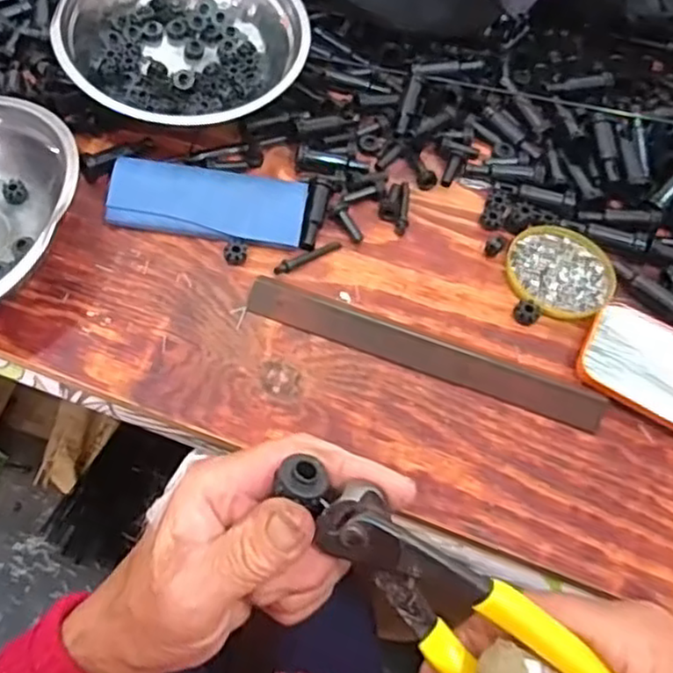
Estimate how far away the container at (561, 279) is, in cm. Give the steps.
Edges: (504, 272), (615, 272)
Real size: about 9.1 cm
Apparent size = 615 - 504 = 111 px
Focal length: about 700 px
Depth = focal length * real size / apparent size = 700 * 9.1 / 111 = 57.4 cm
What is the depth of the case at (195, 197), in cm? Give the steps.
Edges: (106, 189), (305, 217)
Real size: about 16.6 cm
Apparent size = sqrt((305 - 106)^2 + (217 - 189)^2) = 201 px
Depth = focal length * real size / apparent size = 700 * 16.6 / 201 = 57.8 cm
